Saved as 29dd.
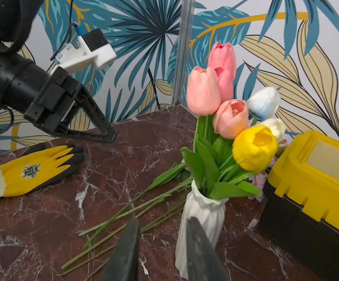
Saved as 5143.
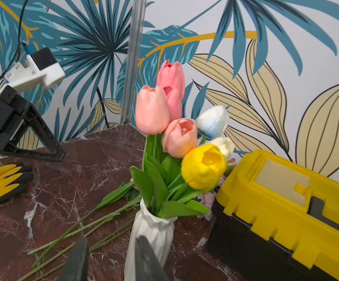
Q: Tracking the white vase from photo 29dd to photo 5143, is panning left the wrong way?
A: no
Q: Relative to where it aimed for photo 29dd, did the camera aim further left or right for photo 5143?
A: right
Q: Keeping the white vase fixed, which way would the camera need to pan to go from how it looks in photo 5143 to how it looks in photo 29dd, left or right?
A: left
